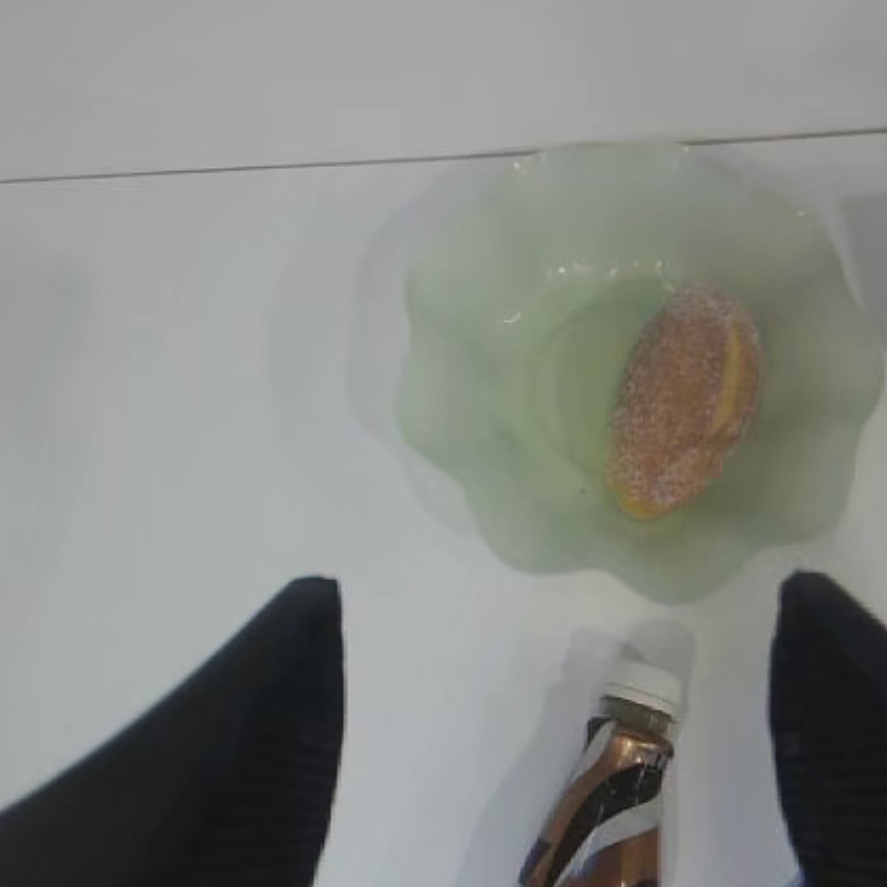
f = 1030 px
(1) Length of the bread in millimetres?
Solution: 110mm or so.
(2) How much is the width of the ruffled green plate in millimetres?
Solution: Roughly 212mm.
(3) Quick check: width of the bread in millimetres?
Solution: Something like 58mm.
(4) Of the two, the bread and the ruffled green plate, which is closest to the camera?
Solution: The bread, it seems.
